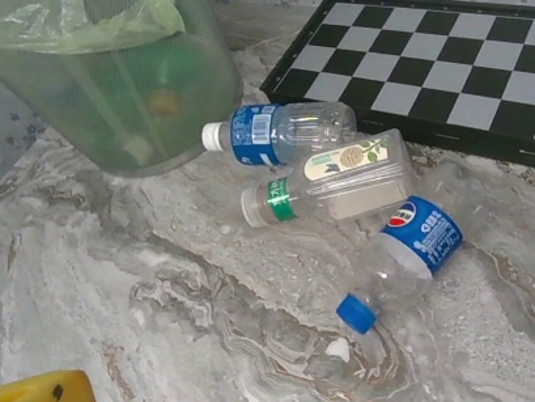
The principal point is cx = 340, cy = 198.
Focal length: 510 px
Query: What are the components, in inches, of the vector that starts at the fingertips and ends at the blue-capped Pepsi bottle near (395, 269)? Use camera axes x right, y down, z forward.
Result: (1.6, 0.8, 11.9)
